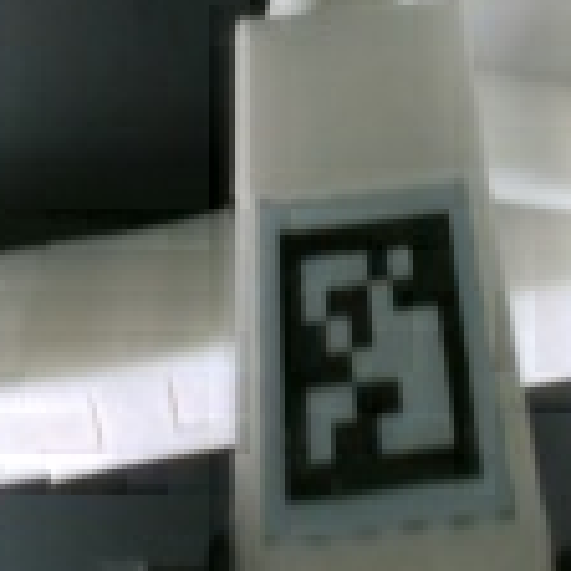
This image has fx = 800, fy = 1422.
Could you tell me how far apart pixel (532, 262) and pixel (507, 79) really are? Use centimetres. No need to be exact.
3 cm
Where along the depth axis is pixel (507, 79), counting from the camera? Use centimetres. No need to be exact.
Depth: 20 cm.
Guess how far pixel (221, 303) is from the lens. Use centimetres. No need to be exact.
Roughly 21 cm.
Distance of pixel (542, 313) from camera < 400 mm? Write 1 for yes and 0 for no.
1
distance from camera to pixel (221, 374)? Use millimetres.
About 205 mm from the camera.
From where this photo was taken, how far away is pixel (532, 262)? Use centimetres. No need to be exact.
I'd say 20 cm.
